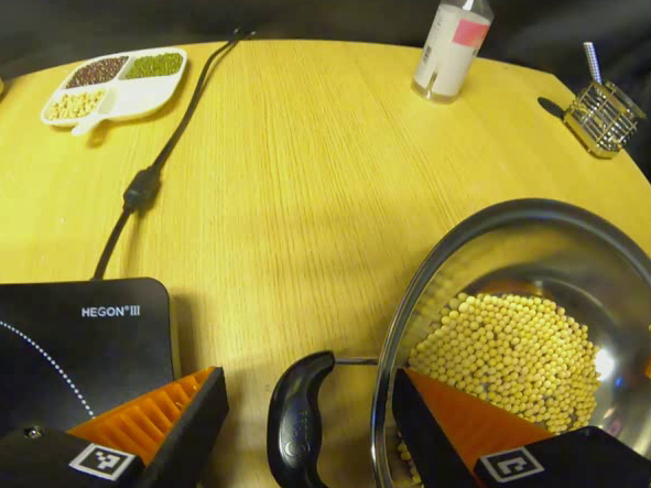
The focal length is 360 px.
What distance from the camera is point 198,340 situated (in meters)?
0.201

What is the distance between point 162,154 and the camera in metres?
0.261

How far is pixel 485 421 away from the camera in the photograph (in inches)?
4.16

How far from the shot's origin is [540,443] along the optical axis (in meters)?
0.078

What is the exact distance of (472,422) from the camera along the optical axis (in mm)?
106

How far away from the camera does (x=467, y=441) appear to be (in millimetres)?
95

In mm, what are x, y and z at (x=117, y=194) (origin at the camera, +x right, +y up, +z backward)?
(-164, 43, -241)

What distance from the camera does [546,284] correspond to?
22.4 centimetres

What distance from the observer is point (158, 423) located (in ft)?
0.331

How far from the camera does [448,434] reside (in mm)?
100
